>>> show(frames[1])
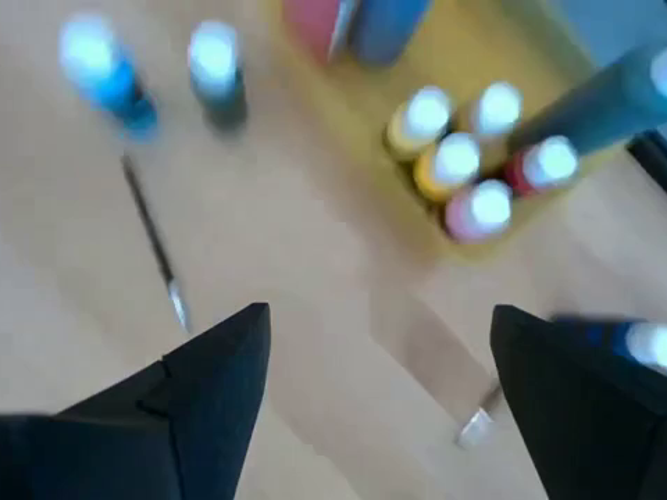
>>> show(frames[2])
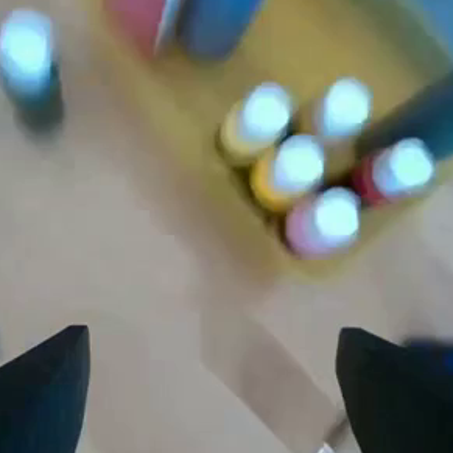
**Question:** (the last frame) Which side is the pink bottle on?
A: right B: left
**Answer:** A

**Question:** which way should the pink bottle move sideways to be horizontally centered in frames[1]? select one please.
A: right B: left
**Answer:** B

